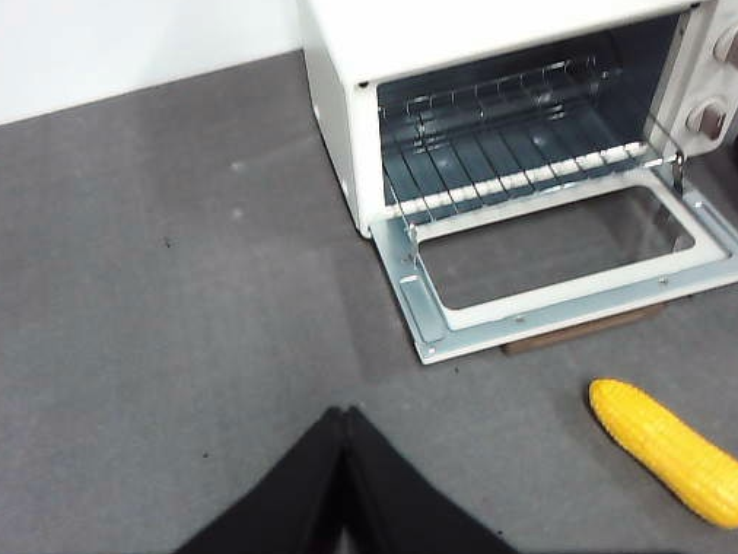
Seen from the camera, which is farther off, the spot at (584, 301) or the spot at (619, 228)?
The spot at (619, 228).

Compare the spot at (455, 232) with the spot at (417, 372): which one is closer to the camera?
The spot at (417, 372).

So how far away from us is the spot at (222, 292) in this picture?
~0.626 metres.

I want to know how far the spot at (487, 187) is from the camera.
~0.613 metres.

